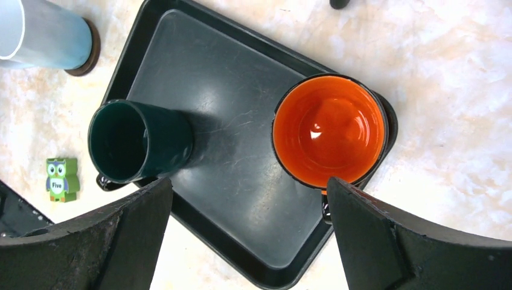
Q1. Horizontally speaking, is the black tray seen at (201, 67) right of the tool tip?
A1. no

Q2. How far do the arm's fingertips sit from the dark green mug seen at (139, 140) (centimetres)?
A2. approximately 25 cm

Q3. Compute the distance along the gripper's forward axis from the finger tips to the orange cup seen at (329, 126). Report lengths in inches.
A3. approximately 4 in

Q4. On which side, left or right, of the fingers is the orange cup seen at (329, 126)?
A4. right

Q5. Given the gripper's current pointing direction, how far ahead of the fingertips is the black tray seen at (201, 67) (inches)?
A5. approximately 8 in

